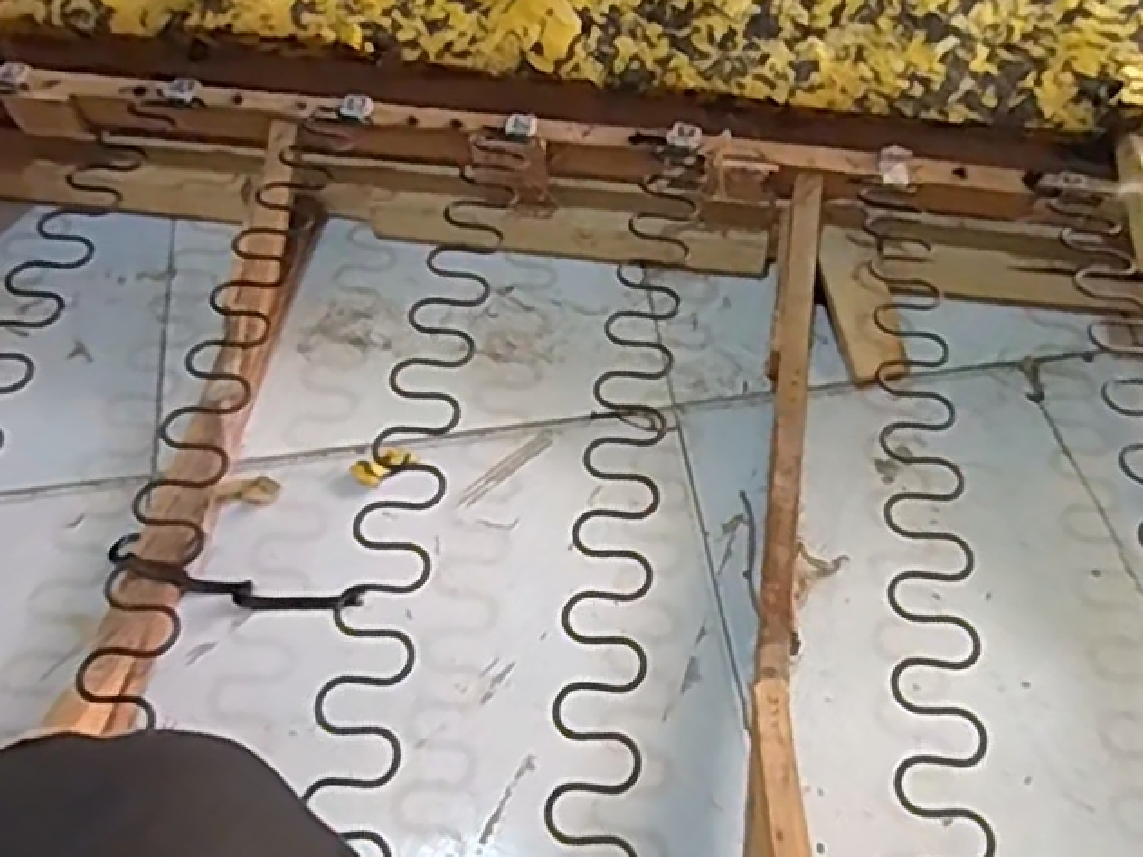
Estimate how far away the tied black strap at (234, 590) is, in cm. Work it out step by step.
Edge pixels: (109, 549), (351, 607)
Real size ≈ 17.2 cm
Apparent size = √((351 - 109)² + (607 - 549)²) = 249 px
Focal length ≈ 1060 px
Depth = focal length · real size / apparent size = 1060 · 17.2 / 249 = 73.2 cm
